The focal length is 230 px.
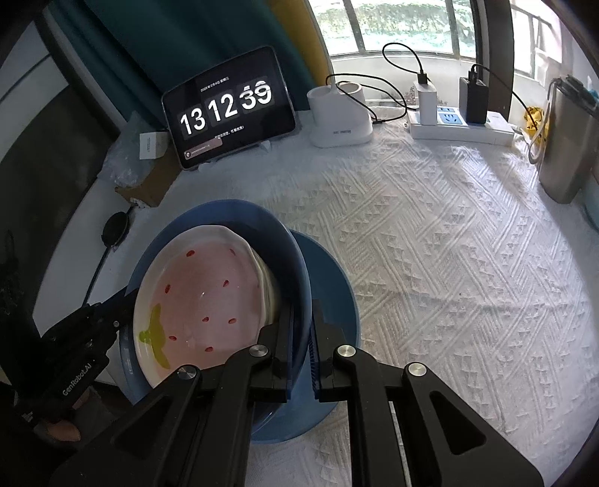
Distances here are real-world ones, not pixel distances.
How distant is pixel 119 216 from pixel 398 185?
0.541m

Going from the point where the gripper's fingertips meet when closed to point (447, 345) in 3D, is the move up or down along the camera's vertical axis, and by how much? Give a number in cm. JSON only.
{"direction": "down", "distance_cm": 4.8}

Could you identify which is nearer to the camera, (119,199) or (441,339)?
(441,339)

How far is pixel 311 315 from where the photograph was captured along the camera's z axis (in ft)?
0.327

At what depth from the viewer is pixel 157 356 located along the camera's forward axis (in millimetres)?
124

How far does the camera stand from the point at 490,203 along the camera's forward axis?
19.7 cm

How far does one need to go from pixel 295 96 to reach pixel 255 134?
10.8 cm

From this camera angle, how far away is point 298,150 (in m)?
0.348

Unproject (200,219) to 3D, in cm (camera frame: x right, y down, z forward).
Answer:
(-7.3, -1.9, 16.4)

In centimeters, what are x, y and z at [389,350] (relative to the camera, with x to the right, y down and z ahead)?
(7.7, 8.8, 16.6)

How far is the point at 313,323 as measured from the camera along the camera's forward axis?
96mm

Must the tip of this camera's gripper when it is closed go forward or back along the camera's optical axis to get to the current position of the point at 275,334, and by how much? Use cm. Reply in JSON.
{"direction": "back", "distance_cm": 4.1}

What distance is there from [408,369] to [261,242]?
0.113 metres

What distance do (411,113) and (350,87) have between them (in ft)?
0.351

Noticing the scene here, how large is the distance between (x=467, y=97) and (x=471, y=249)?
23.2 cm

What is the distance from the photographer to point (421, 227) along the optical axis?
21.6 centimetres

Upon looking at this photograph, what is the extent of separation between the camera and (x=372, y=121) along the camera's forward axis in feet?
1.101

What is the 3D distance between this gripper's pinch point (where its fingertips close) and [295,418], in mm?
90

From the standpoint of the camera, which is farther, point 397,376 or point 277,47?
point 277,47

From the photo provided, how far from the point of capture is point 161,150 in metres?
0.362

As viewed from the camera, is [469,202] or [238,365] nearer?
[238,365]

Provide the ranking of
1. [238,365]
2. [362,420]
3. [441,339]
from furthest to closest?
[441,339], [238,365], [362,420]

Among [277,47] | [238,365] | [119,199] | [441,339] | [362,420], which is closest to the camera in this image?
[362,420]

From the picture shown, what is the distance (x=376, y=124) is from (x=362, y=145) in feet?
0.220

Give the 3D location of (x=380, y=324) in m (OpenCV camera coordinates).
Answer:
(0.072, 0.068, 0.180)

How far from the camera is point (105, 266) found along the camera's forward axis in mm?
367

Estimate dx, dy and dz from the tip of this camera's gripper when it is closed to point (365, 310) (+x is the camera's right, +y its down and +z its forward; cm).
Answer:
(6.0, 2.1, 6.2)
